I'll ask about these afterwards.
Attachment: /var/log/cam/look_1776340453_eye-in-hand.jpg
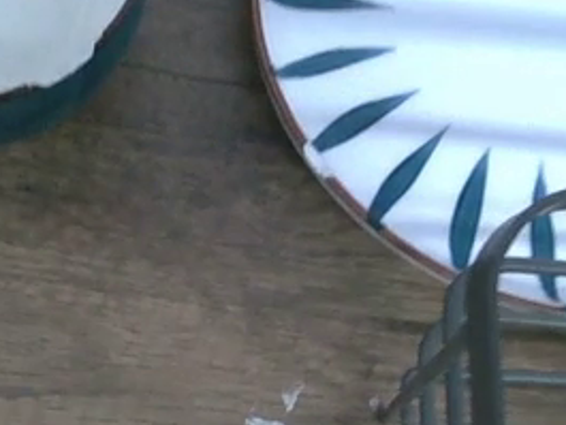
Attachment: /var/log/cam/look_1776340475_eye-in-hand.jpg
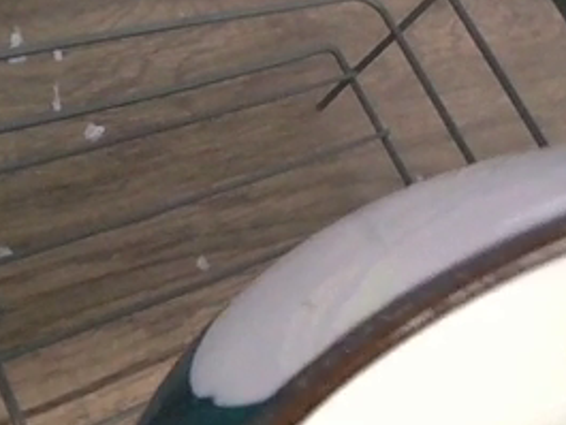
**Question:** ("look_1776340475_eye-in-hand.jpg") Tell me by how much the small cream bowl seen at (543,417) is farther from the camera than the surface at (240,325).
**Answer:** 3.6 cm.

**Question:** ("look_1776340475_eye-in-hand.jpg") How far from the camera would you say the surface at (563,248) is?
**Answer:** 7.5 cm.

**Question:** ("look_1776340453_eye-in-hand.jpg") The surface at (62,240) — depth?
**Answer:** 25.1 cm.

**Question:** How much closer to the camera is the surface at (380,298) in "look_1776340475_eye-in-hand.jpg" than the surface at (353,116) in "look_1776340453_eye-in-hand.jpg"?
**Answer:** 19.6 cm.

